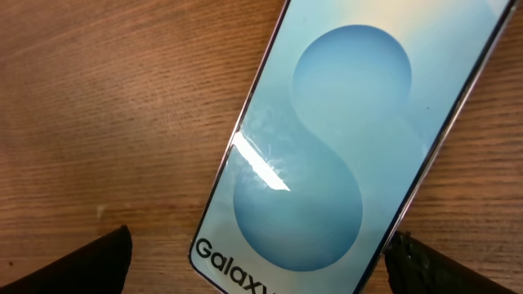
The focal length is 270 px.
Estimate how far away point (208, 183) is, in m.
0.126
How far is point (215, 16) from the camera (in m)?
0.121
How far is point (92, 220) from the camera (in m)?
0.147
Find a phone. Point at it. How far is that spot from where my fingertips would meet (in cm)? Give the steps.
Where the fingertips would meet: pixel (258, 243), depth ≈ 9.5 cm
Phone: pixel (373, 64), depth ≈ 9.2 cm
Forward = object depth - fingertip depth = 9.2 - 9.5 = -0.3 cm
Right of the fingertips ≈ 4.0 cm
Down from the fingertips ≈ -6.4 cm
Distance = √(forward² + right² + down²) = √((-0.3)² + 4.0² + (-6.4)²) = 7.6 cm
